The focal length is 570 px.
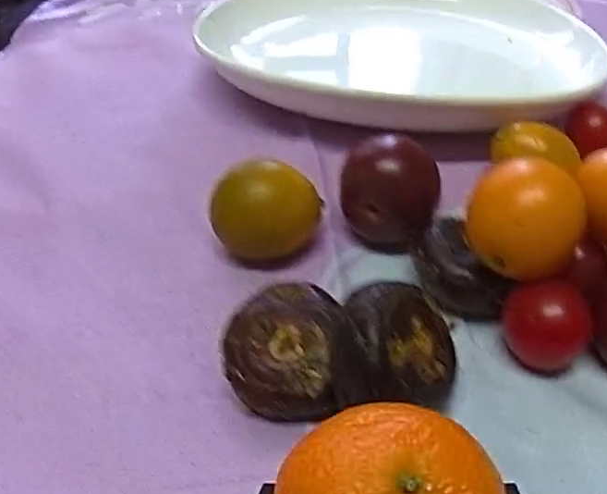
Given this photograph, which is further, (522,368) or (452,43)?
(452,43)

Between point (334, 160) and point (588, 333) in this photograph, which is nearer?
point (588, 333)

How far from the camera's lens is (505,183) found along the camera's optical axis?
0.165m

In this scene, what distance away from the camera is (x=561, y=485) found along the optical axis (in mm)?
143

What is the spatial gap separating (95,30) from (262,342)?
14.87 inches

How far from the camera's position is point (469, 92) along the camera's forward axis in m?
0.316

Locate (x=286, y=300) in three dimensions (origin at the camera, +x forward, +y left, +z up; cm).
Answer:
(17.4, 0.5, -1.6)

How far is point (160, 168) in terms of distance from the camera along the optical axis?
10.74 inches

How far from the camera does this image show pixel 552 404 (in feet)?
0.540

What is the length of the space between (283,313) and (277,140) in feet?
0.449

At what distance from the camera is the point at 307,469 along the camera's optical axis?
9.4 cm

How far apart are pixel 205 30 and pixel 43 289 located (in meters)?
0.197

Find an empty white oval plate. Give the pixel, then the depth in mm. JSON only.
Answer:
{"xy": [406, 47], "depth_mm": 366}

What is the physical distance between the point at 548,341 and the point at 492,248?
0.113 ft

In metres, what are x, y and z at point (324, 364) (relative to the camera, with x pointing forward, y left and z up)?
(0.160, -0.006, -0.033)

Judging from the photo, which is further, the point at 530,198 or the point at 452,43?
the point at 452,43

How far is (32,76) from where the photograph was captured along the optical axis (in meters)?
0.379

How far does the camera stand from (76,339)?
0.196m
